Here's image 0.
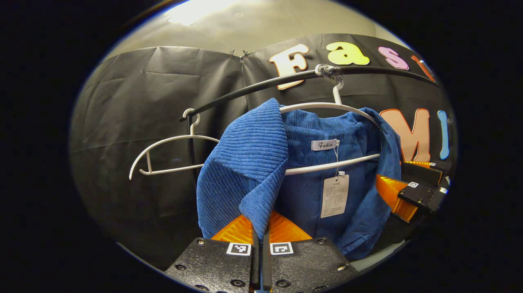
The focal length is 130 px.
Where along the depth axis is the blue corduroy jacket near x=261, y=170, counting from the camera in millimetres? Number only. 100
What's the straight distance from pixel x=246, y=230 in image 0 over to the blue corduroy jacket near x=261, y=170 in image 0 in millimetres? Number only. 57
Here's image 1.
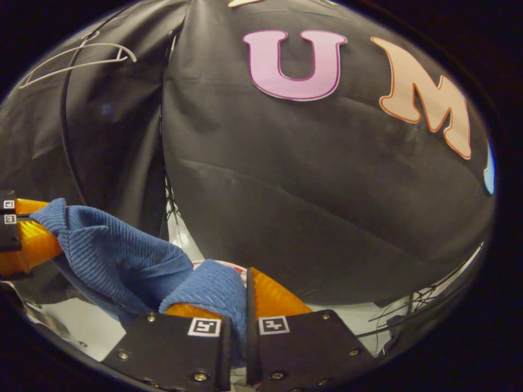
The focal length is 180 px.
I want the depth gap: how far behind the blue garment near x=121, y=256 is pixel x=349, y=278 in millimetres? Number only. 427
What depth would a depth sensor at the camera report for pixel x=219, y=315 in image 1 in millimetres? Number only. 67
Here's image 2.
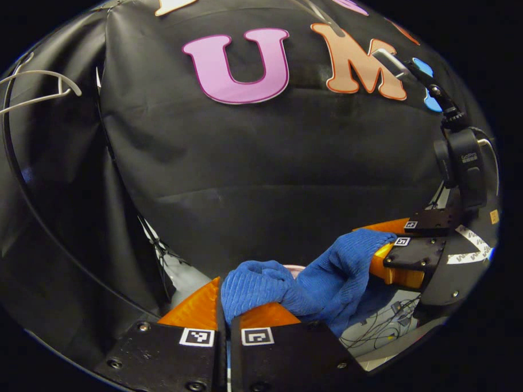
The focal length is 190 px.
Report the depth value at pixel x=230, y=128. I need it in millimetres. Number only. 473
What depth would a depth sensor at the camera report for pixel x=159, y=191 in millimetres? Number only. 568
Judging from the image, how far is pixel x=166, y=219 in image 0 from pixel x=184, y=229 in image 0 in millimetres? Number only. 107
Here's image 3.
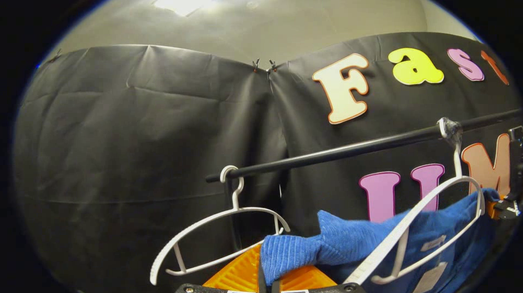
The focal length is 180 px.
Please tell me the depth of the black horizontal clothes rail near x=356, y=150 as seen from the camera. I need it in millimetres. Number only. 202
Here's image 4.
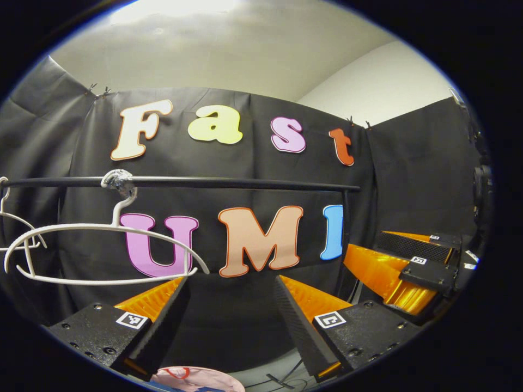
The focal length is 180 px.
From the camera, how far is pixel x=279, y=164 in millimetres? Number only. 585
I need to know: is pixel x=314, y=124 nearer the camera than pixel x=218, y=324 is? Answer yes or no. No.
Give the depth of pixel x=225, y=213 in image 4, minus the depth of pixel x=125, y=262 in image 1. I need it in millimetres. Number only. 380
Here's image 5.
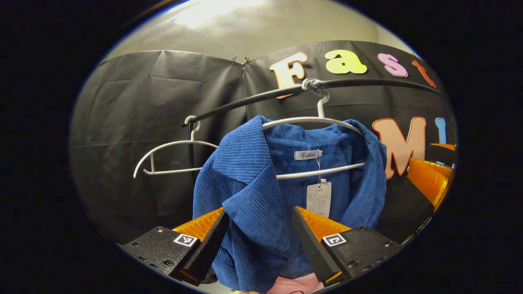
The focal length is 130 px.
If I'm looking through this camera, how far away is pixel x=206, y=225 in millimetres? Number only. 87
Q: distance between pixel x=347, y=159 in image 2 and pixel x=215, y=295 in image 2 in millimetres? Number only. 537
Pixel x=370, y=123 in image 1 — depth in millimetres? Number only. 313
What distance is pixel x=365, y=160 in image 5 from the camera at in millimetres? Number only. 198
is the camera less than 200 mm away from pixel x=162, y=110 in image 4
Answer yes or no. No.
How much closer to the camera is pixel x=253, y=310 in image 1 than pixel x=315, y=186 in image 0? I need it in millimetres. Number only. 102
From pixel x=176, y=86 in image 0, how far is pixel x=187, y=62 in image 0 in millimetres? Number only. 246
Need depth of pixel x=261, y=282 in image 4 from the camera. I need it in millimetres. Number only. 509
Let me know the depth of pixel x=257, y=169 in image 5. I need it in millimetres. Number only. 129
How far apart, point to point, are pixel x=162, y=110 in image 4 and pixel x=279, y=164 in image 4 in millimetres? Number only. 462
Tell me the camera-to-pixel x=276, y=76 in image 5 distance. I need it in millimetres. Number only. 706
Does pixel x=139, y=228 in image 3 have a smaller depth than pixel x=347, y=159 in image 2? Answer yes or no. Yes.
